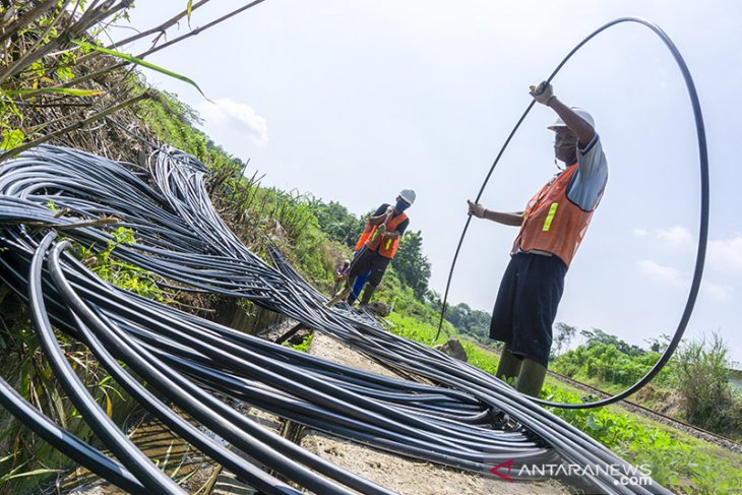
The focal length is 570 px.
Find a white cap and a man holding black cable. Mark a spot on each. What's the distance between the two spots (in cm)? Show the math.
White cap: pixel (577, 112), depth ≈ 364.4 cm
Man holding black cable: pixel (544, 246), depth ≈ 350.7 cm
Offset in the image plane ≈ 89.4 cm
Depth offset = 364.4 - 350.7 = 13.7 cm
Straight-line distance = sqrt(offset in the image plane^2 + depth offset^2) = sqrt(89.4^2 + 13.7^2) = 90.4 cm
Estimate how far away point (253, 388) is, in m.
1.63
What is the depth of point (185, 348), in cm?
165.8
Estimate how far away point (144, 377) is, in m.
1.45
